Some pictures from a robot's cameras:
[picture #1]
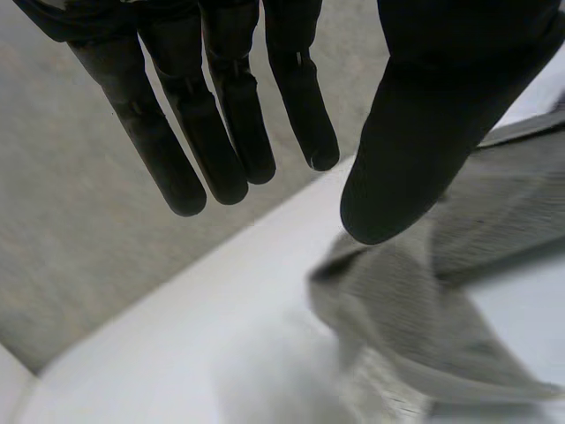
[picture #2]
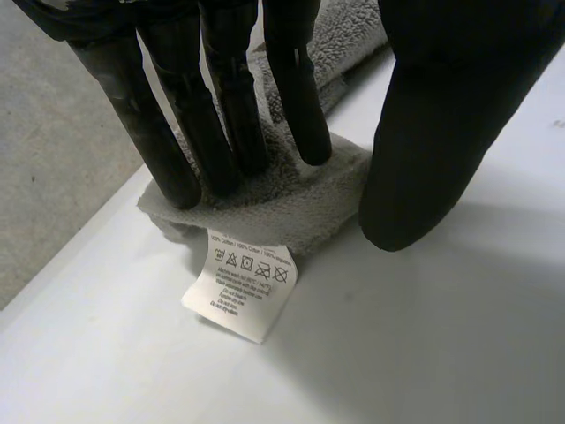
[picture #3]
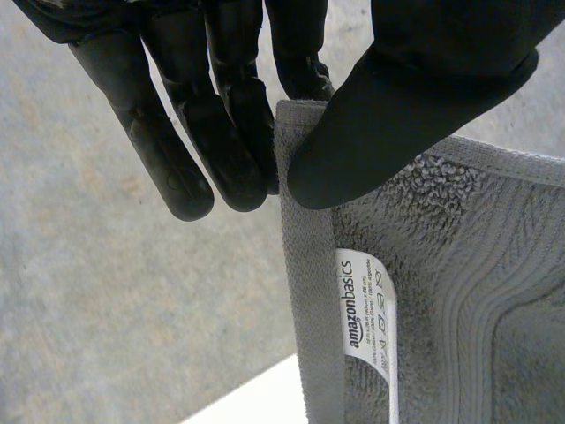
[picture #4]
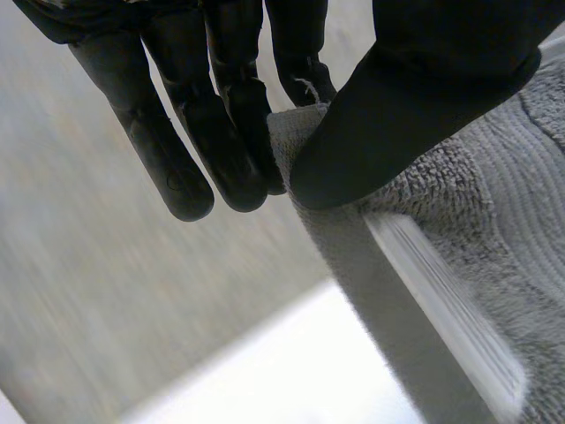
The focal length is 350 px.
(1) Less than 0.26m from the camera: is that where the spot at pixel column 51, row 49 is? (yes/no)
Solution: no
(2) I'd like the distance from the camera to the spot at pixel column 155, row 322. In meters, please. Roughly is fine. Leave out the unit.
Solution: 0.57
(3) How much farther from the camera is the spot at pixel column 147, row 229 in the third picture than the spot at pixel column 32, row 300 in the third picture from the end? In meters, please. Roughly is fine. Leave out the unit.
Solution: 0.15
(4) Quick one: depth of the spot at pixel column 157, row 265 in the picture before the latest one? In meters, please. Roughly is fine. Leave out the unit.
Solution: 0.61
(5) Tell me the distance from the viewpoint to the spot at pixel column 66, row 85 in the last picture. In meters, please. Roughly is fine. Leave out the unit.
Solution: 0.52
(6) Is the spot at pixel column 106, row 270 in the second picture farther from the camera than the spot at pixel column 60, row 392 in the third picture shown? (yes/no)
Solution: no
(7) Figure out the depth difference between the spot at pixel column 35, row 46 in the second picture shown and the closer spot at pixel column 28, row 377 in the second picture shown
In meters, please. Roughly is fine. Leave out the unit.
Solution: 0.17
